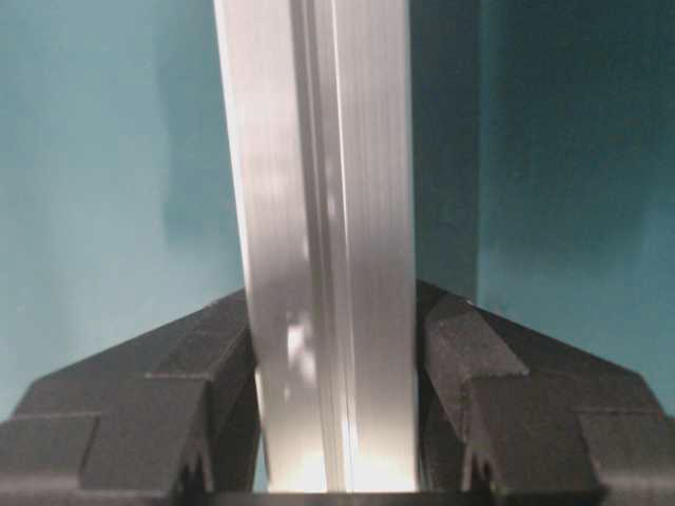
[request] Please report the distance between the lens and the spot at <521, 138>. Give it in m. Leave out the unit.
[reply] 0.169
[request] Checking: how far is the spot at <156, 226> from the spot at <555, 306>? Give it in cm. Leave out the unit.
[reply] 10.8
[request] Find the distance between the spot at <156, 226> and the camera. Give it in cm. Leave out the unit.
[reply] 17.9
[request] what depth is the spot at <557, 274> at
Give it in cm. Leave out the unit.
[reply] 18.1
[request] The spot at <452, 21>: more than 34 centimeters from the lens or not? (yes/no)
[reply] no
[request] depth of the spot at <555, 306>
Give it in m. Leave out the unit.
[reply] 0.184
